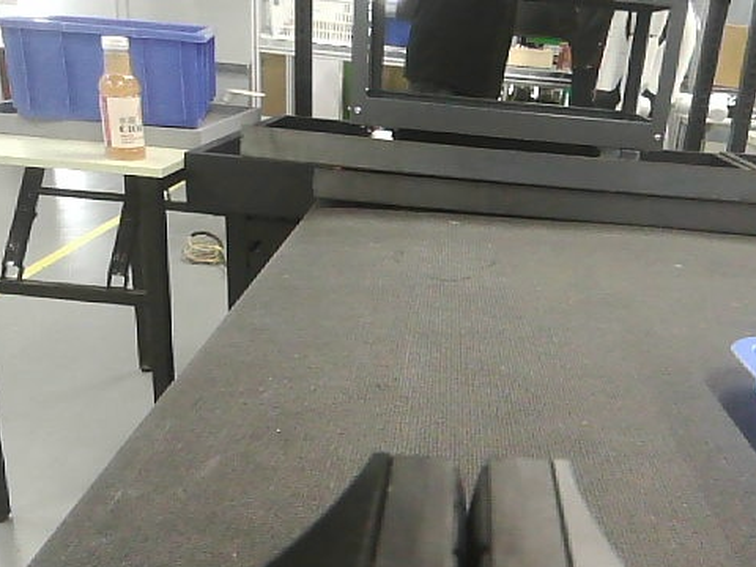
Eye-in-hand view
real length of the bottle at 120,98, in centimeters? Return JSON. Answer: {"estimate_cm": 18.7}
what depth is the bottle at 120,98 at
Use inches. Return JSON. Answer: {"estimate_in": 45.0}
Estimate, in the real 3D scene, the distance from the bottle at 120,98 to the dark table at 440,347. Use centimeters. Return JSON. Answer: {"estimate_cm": 83.0}
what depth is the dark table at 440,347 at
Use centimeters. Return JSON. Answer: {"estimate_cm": 56.8}
